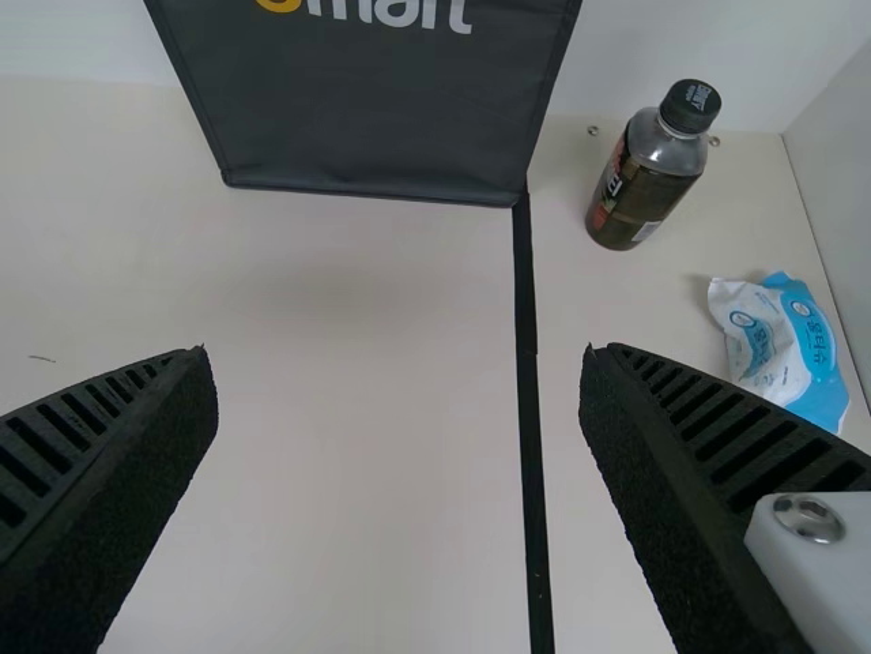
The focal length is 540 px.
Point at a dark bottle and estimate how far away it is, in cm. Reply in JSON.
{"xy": [647, 170], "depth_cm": 42.3}
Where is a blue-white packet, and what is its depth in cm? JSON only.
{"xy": [783, 341], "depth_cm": 42.6}
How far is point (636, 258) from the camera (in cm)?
52.6
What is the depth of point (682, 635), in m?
0.070
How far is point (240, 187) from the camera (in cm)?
52.5
